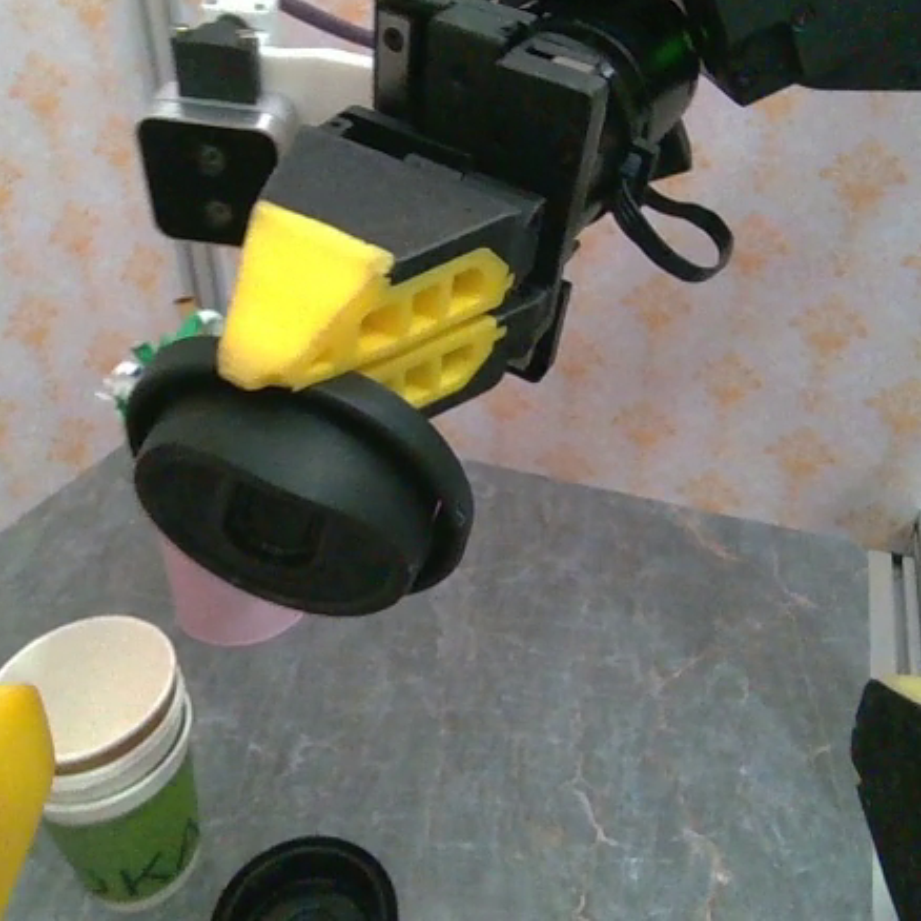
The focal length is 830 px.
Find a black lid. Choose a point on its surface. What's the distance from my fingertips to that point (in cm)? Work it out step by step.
Where the fingertips would meet: pixel (446, 724), depth ~ 9.4 cm
Black lid: pixel (308, 877), depth ~ 41.8 cm
Forward = object depth - fingertip depth = 41.8 - 9.4 = 32.4 cm
Right of the fingertips ~ -6.6 cm
Down from the fingertips ~ 19.9 cm
Straight-line distance = sqrt(forward**2 + right**2 + down**2) = sqrt(32.4**2 + (-6.6)**2 + 19.9**2) = 38.6 cm
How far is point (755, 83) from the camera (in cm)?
23.7
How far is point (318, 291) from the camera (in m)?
0.165
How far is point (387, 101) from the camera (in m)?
0.210
